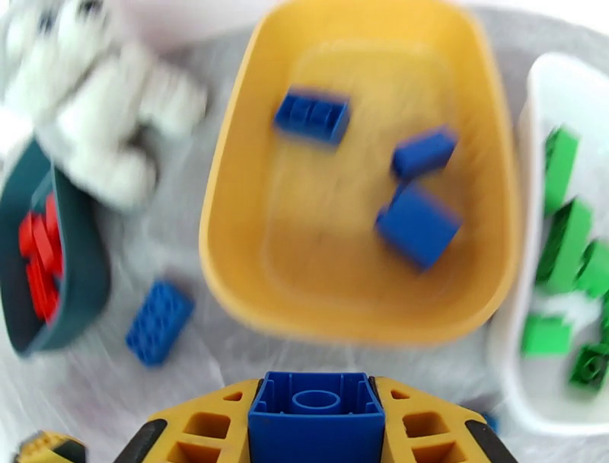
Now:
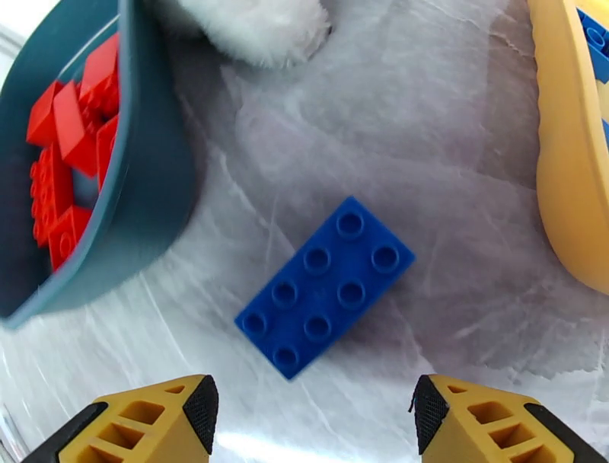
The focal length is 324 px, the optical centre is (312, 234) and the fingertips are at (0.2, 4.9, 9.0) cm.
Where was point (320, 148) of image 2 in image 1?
[156, 251]
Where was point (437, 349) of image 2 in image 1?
[217, 352]
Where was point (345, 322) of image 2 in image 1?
[159, 337]
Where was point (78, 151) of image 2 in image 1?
[51, 263]
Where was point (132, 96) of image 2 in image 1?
[65, 246]
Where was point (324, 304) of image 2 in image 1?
[150, 329]
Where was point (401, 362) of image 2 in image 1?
[201, 360]
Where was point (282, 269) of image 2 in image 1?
[136, 314]
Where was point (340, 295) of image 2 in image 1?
[154, 324]
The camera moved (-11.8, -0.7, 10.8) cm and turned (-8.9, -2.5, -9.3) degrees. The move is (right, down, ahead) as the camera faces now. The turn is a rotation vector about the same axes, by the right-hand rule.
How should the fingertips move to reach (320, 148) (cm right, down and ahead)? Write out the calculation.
Same point in image 1: (156, 251)
Lens distortion: too large to triangulate
Estimated depth ≈ 13.5 cm
Right of the camera = (x - centre x) · depth / focal length = (320 - 312) · 13.5 / 324 = 0.3 cm
Down from the camera = (y - centre y) · depth / focal length = (148 - 234) · 13.5 / 324 = -3.6 cm
From the fingertips = (right, down, depth) - fingertips = (0.3, -3.6, 13.5) - (0.2, 4.9, 9.0) = (0.1, -8.5, 4.5) cm
Between the fingers? no
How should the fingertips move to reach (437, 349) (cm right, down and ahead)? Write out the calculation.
Same point in image 1: (217, 352)
Lens distortion: too large to triangulate
Estimated depth ≈ 11.5 cm
Right of the camera ≈ 5.0 cm
Down from the camera ≈ 4.6 cm
From the fingertips = (right, down, depth) - fingertips = (5.0, 4.6, 11.5) - (0.2, 4.9, 9.0) = (4.8, -0.3, 2.5) cm
Between the fingers? no
